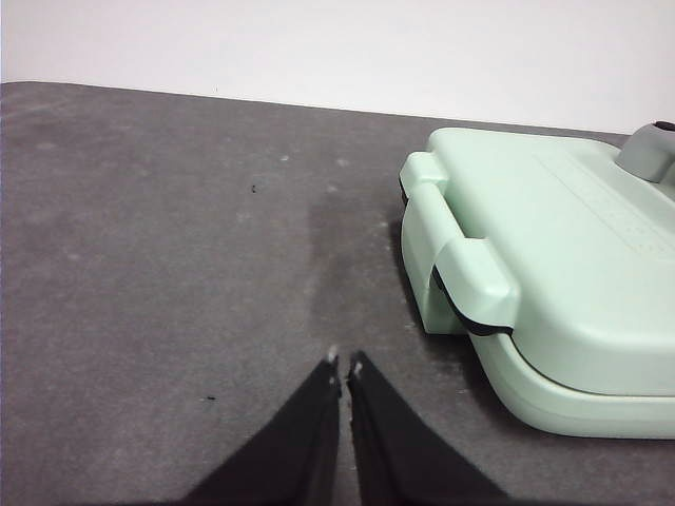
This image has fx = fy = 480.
> I want to know how far the griddle cover at (559, 248) is from the camera. Tell me briefly.
Maybe 24.8 cm.
> Of the two, point (26, 310) and point (10, 390), which one is farther back? Tell me briefly.
Point (26, 310) sits farther back.
> closer one? point (558, 91) / point (299, 448)
Tell me briefly.
The closer one is point (299, 448).
> Of point (582, 333) and point (1, 314), is the latter farther from the camera?
yes
> At what distance from the camera does point (283, 349) appear? Tell me briefly.
28.5 cm from the camera.
> What's the 3D distance point (283, 349) to the griddle cover at (559, 248)? Tell me briefly.
16.3 cm
> Estimate how far point (299, 448) lies from point (26, 310) in the physical scene. Tell me briefly.
Approximately 27.8 cm.
